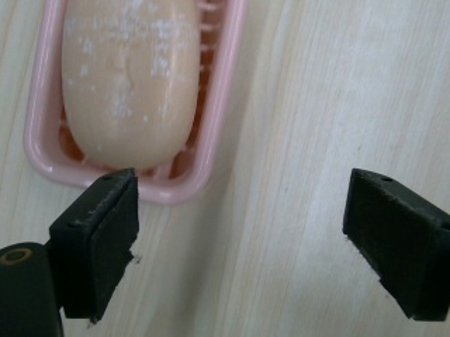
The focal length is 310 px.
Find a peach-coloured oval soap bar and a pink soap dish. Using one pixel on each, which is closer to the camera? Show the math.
Peach-coloured oval soap bar: at (131, 44), depth ≈ 11.6 cm
Pink soap dish: at (172, 181), depth ≈ 13.7 cm
Depths: 11.6 < 13.7
Closer to the camera: peach-coloured oval soap bar
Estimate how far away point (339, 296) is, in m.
0.171
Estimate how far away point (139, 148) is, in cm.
12.3
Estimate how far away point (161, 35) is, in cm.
11.6
